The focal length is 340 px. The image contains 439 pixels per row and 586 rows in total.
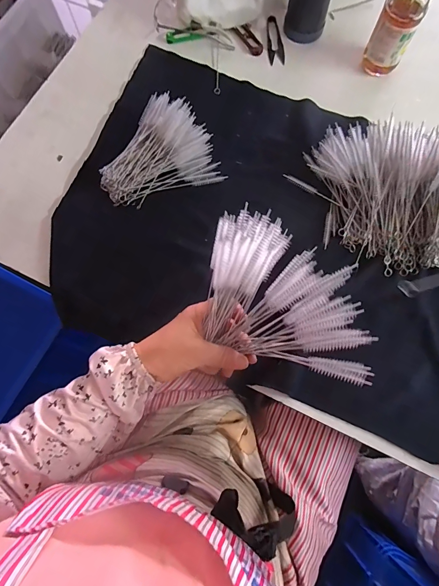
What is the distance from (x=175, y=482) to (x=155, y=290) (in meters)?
0.238

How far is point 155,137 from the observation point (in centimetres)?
49.3

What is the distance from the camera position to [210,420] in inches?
19.13

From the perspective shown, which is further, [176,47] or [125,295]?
[176,47]

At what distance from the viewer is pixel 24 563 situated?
0.200 metres

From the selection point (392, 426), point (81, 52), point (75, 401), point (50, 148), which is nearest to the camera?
point (75, 401)

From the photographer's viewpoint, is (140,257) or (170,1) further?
(170,1)

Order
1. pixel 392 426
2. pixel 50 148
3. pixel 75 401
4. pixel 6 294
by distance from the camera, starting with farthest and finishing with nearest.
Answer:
1. pixel 6 294
2. pixel 50 148
3. pixel 392 426
4. pixel 75 401

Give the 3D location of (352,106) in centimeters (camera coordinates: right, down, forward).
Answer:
(21.4, -29.9, 54.4)

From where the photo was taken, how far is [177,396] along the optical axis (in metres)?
0.467

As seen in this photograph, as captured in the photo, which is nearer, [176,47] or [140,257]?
[140,257]

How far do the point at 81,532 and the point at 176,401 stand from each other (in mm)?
239

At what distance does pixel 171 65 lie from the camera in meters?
0.574

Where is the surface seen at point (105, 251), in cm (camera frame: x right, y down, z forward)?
(-16.0, -5.8, 47.7)

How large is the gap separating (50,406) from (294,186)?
425mm

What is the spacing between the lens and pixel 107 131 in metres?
0.540

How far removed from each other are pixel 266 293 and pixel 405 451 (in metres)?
0.288

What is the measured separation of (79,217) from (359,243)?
40.6cm

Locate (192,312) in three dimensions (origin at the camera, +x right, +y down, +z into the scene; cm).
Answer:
(-2.9, 2.1, 35.5)

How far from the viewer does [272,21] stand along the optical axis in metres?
0.590

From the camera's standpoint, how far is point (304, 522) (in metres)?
0.448

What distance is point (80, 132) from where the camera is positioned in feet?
1.765

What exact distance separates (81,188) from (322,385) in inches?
17.55
